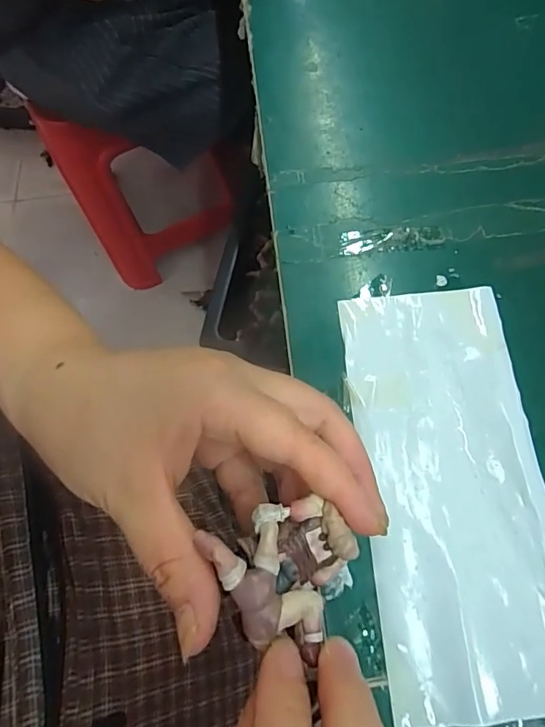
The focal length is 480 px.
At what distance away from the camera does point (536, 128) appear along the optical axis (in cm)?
33.0

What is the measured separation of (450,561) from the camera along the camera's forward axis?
0.845 feet

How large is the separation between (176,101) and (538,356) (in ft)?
1.865

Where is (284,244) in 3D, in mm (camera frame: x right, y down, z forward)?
(9, -85, 320)

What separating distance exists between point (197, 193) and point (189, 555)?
3.919ft

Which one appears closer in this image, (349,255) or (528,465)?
(528,465)

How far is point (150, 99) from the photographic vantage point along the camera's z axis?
608 mm

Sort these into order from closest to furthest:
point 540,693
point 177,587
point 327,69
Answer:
1. point 177,587
2. point 540,693
3. point 327,69

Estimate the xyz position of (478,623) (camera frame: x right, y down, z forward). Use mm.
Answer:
(102, 123, 251)

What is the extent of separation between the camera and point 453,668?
0.248m

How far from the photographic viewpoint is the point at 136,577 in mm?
322

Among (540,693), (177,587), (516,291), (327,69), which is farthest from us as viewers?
(327,69)

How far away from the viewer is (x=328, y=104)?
0.352 metres

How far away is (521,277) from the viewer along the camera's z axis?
0.298 metres

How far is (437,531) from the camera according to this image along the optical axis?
26.3cm

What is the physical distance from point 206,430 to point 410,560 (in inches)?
5.62

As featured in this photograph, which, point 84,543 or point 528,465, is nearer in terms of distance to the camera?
point 528,465

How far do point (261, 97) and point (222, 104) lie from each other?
32.1 centimetres

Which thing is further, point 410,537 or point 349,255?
point 349,255

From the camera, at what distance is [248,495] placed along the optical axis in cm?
21.2

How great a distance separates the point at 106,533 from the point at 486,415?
241 mm

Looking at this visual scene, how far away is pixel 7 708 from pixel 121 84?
616 mm

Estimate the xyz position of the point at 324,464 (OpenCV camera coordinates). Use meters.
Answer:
(0.020, 0.034, 0.182)
